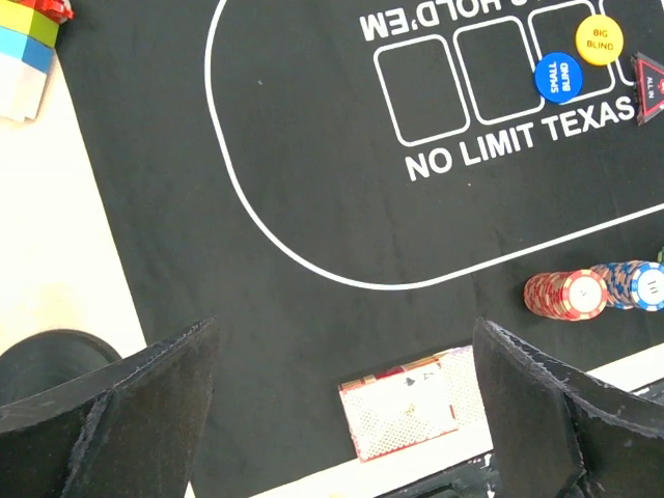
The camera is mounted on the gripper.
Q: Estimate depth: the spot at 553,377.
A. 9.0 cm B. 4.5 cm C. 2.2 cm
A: A
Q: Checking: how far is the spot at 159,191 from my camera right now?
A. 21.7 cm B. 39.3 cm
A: B
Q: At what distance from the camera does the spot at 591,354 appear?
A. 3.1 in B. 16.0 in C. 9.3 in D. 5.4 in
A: B
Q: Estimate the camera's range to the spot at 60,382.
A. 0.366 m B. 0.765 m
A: A
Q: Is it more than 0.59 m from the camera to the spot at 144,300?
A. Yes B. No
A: B
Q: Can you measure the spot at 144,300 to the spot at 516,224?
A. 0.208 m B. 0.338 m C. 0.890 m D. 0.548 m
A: B
